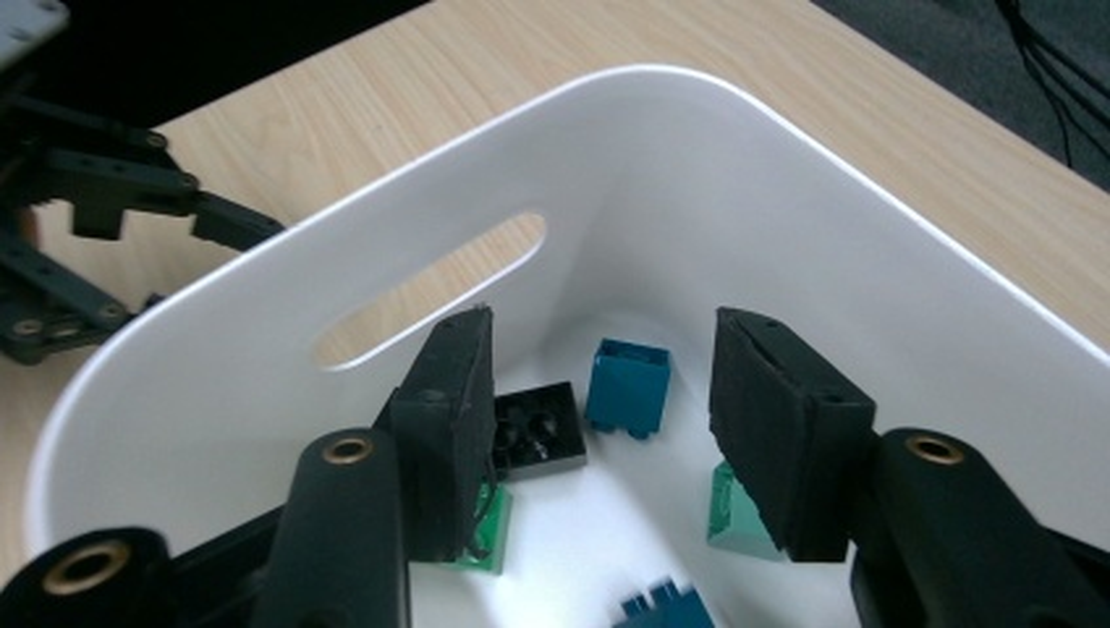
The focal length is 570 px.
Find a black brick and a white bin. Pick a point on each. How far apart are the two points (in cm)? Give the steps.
Black brick: pixel (543, 433), depth: about 22.7 cm
White bin: pixel (815, 221), depth: about 14.9 cm
Gap across the image: about 10.3 cm
Depth gap = 22.7 - 14.9 = 7.8 cm
Straight-line distance = sqrt(gap across the image^2 + depth gap^2) = sqrt(10.3^2 + 7.8^2) = 12.9 cm
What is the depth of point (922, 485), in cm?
6.1
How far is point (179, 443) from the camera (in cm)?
14.0
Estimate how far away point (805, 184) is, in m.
0.14
